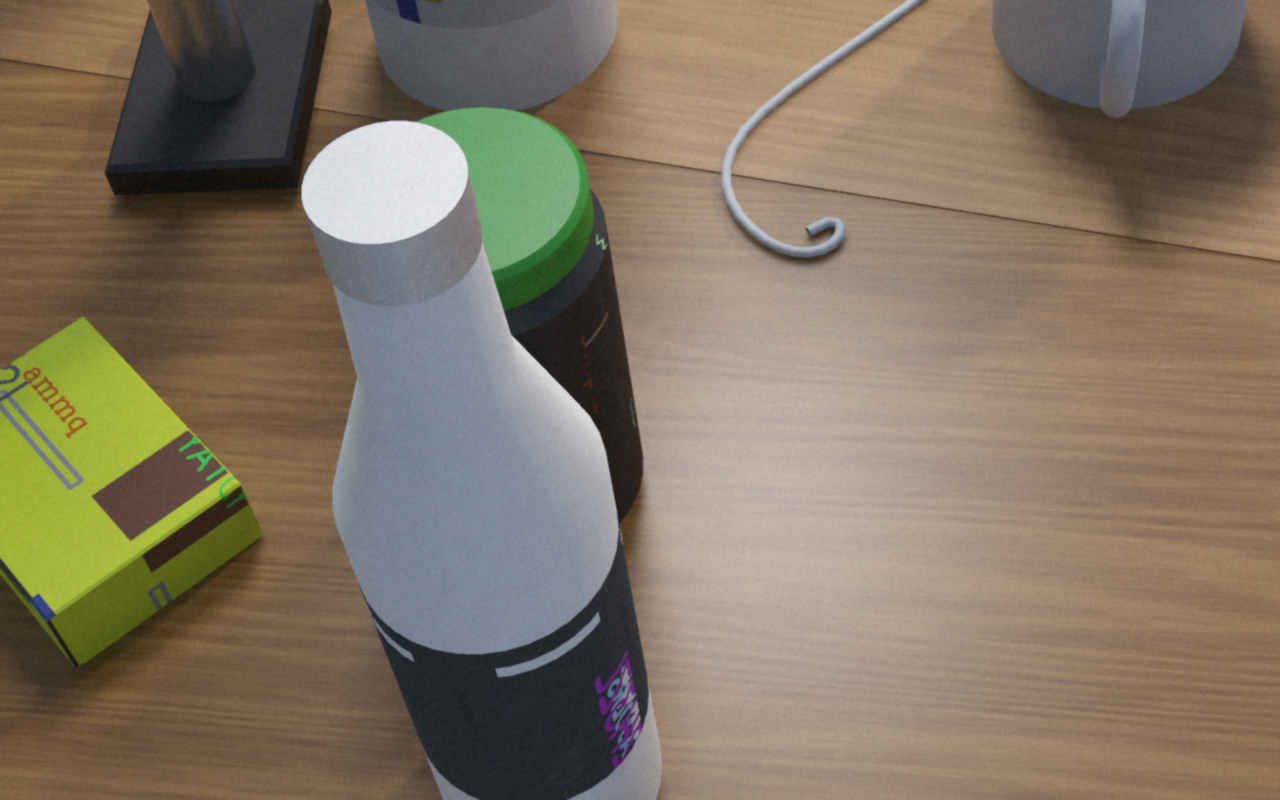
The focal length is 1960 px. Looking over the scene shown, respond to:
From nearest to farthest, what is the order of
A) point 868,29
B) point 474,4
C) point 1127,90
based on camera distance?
point 1127,90, point 474,4, point 868,29

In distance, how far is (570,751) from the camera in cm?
46.7

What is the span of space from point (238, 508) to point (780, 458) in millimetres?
161

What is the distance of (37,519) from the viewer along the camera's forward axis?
0.57m

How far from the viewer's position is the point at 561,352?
0.50 metres

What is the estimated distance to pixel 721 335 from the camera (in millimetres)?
620

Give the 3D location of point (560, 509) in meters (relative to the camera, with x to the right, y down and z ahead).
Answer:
(-0.016, 0.023, 0.406)

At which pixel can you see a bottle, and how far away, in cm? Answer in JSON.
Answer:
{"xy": [474, 495], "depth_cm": 39.3}

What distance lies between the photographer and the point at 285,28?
0.70 meters

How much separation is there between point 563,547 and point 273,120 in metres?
0.32

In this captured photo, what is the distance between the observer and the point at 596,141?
0.68m

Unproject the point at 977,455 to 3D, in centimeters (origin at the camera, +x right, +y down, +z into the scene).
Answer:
(10.0, 1.6, 58.3)

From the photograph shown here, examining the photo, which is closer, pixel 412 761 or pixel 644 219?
pixel 412 761

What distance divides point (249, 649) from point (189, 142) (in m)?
0.20

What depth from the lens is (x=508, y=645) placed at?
0.42 m

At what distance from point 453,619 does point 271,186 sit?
0.30 m

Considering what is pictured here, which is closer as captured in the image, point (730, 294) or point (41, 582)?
point (41, 582)

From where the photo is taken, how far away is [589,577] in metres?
0.42
